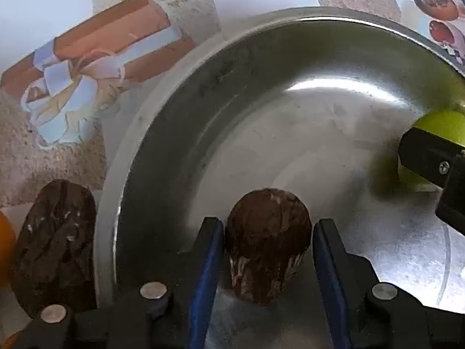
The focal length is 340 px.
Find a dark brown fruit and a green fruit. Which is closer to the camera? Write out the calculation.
Dark brown fruit: pixel (269, 223), depth ≈ 11.2 cm
Green fruit: pixel (452, 126), depth ≈ 15.3 cm
Comparison: 11.2 < 15.3
Closer: dark brown fruit
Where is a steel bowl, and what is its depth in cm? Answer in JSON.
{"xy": [302, 102], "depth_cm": 17.1}
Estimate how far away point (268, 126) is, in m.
0.162
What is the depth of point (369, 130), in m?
0.179
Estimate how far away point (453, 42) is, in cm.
22.5
